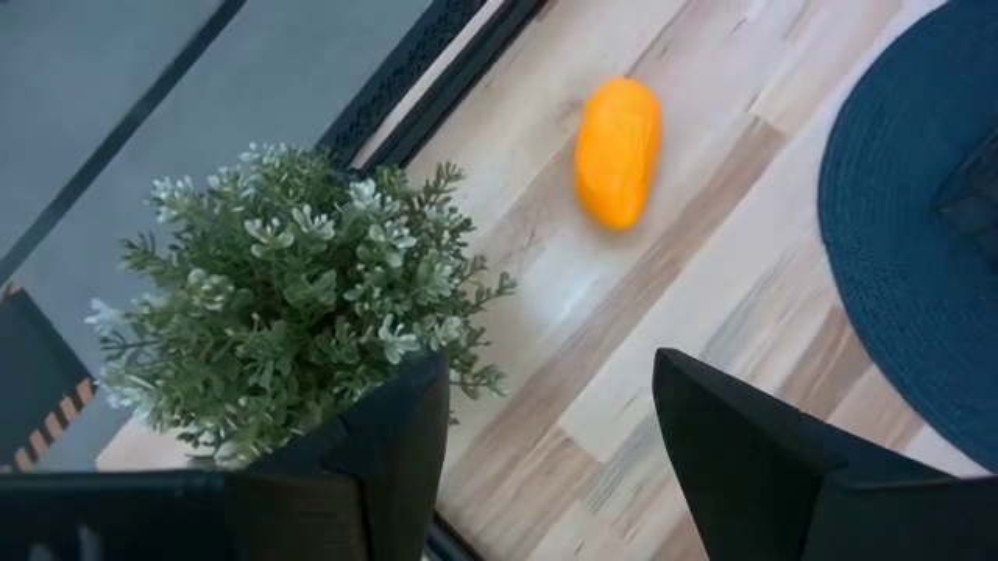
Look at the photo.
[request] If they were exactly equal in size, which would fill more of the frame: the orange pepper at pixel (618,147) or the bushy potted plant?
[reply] The bushy potted plant.
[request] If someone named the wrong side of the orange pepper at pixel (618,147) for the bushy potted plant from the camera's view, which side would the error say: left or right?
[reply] Right.
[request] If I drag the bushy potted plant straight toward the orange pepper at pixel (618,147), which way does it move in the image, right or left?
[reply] Right.
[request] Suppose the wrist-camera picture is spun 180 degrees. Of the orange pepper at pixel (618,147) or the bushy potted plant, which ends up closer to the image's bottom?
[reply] The orange pepper.
